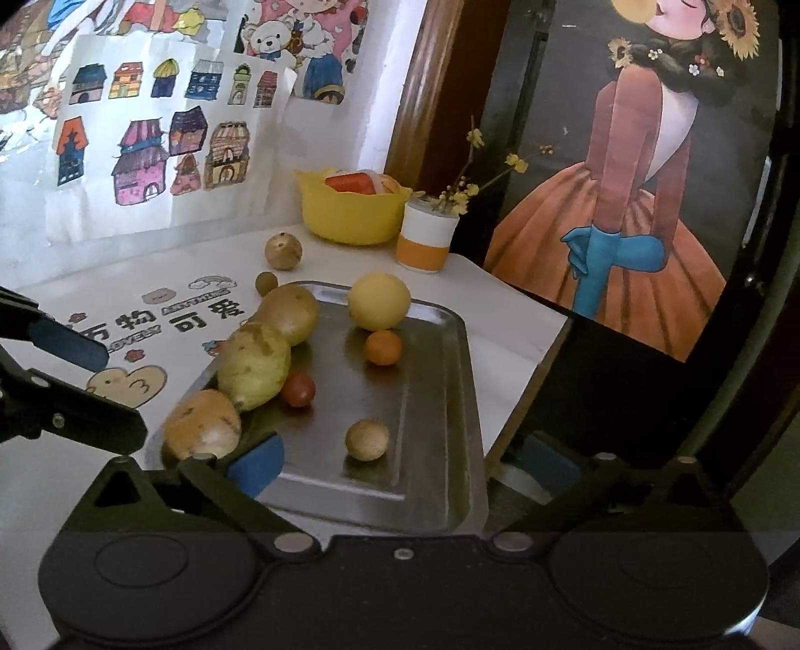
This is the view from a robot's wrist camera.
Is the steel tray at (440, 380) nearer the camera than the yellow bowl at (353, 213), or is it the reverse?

The steel tray

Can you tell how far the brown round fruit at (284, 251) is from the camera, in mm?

Around 441 millimeters

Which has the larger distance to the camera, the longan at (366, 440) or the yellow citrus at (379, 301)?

The yellow citrus

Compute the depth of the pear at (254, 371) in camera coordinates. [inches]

Around 9.0 inches

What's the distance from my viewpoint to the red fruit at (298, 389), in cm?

Around 25.2 centimeters

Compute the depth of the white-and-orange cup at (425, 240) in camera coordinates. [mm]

Around 528 millimeters

